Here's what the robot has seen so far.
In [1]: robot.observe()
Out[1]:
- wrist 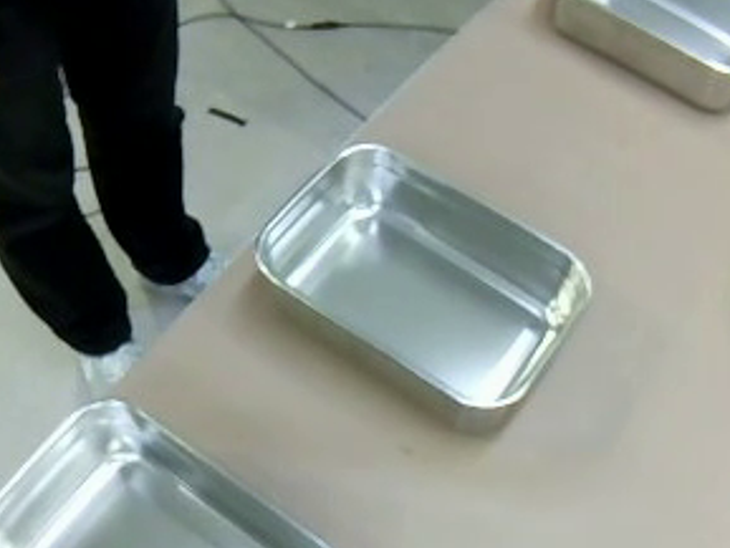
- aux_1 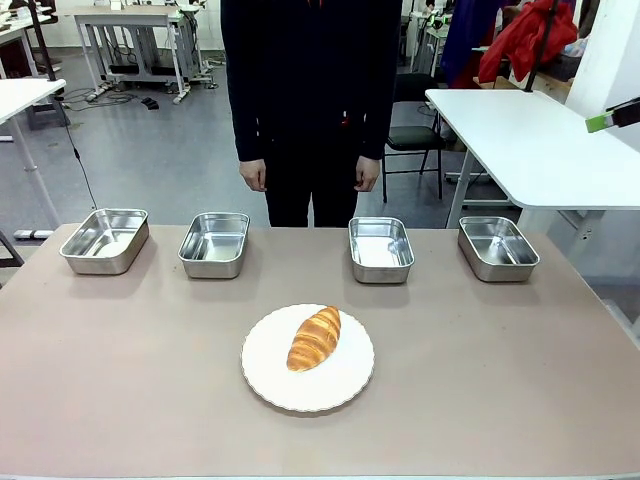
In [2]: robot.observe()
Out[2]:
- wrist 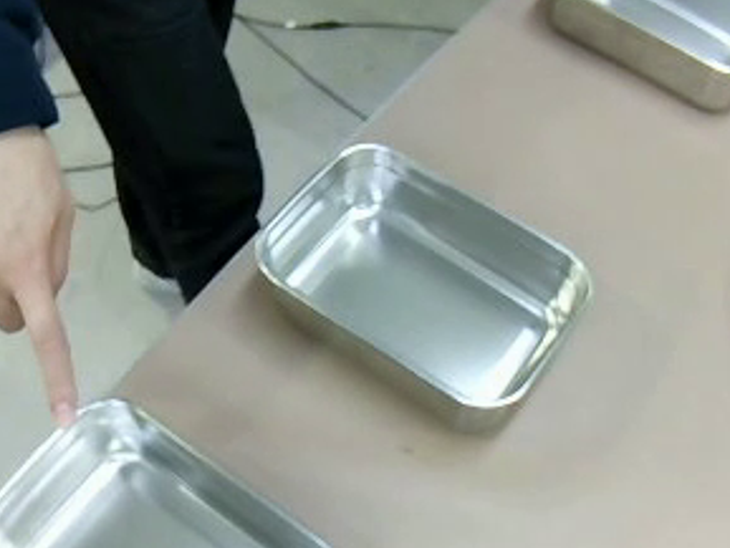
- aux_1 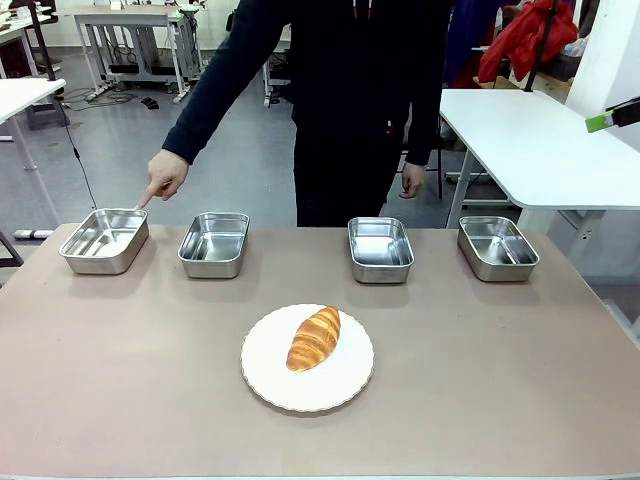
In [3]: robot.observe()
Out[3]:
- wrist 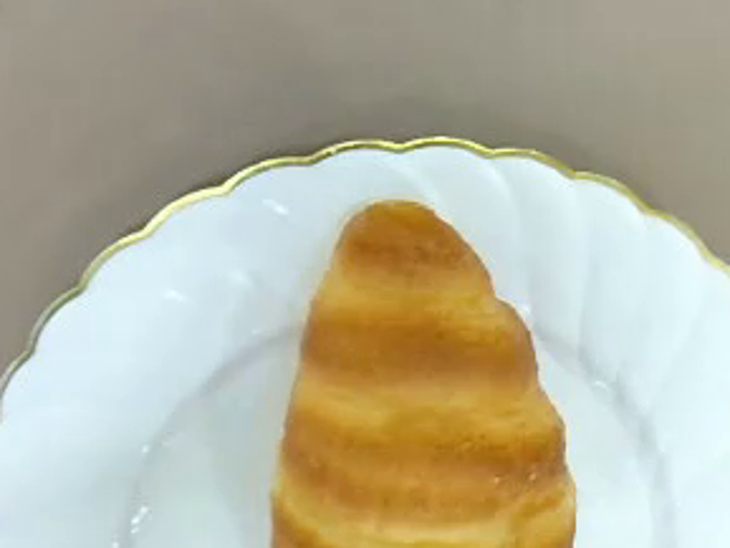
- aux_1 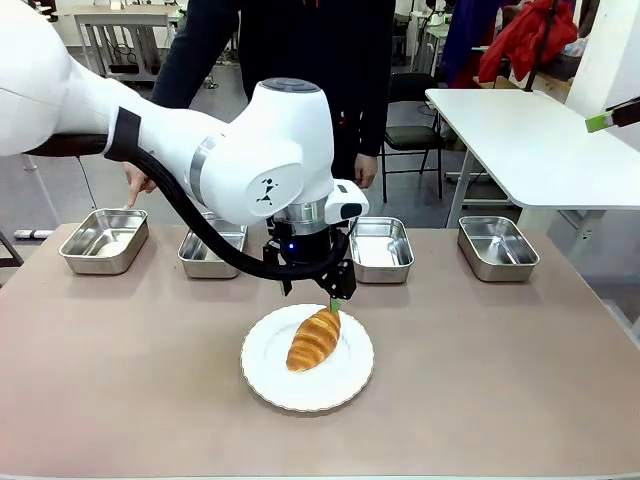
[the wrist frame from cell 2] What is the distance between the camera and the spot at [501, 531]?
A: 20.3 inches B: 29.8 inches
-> A
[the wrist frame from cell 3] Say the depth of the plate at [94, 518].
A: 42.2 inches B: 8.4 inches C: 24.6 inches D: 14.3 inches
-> B
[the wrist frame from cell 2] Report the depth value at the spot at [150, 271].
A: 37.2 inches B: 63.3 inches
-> B
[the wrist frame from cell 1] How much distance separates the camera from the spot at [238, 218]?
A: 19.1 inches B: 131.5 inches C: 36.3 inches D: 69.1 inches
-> D
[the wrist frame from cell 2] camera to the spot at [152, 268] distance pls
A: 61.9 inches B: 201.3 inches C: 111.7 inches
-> A
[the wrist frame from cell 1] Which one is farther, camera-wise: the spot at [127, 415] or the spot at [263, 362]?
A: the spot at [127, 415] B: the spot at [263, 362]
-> B
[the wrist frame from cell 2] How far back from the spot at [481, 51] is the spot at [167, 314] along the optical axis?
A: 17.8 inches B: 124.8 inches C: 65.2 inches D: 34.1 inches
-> D
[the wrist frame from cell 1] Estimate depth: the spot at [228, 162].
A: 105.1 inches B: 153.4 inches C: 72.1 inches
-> C
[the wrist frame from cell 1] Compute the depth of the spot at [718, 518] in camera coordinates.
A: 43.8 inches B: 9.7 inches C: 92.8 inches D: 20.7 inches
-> D
